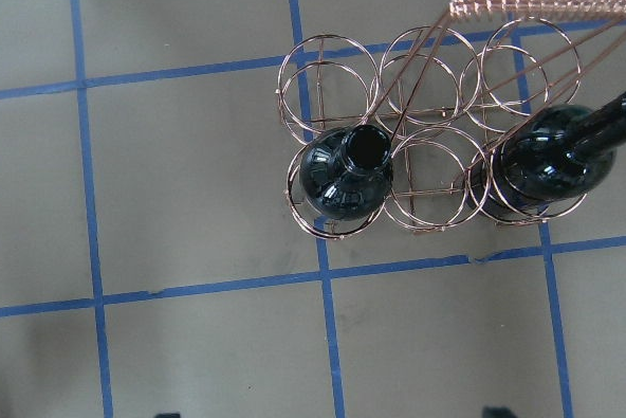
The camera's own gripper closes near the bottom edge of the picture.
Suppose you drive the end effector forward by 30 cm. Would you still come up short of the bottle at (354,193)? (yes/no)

no

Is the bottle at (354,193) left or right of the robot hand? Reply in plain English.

The bottle at (354,193) is positioned to the gripper's right.

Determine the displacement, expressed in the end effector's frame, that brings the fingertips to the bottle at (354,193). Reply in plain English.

The fingertips will meet the bottle at (354,193) after a gripper-frame move of 3.2 cm to the right, 7.0 cm up and 19.4 cm forward.

